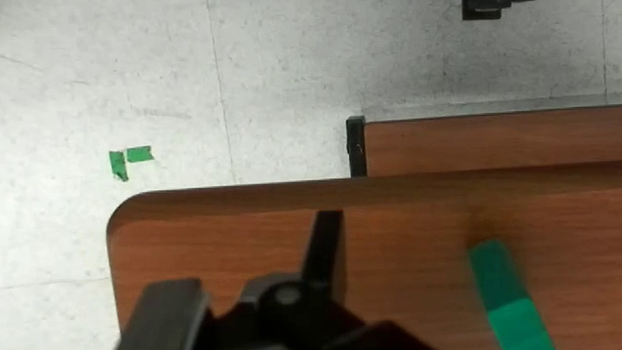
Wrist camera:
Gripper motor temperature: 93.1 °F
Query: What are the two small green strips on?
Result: The pale floor
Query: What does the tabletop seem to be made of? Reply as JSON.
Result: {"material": "wood or wood laminate"}
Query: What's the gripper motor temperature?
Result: The gripper motor temperature is 93.1 °F.
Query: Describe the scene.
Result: A camera looks down past a dark, blurry gripper at a brown wood-grain surface with a rounded corner. A green object is at the lower right, and another brown surface sits just beyond the first. The floor is pale and speckled, with two small green strips on it at the left.
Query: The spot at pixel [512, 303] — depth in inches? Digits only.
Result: 7.9
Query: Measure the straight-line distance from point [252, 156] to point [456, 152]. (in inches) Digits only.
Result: 13.1
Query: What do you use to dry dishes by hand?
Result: A dish towel
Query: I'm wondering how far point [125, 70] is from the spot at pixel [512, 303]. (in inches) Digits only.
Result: 37.0
